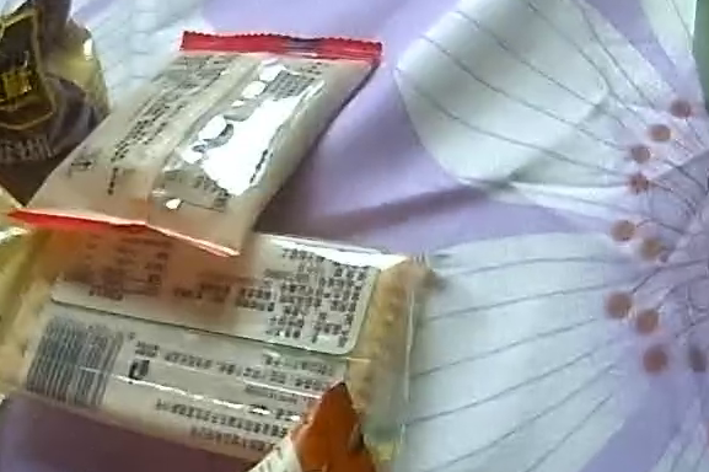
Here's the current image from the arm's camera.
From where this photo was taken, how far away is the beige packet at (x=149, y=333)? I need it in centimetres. 17.4 centimetres
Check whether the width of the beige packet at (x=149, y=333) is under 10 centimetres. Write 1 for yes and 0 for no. 1
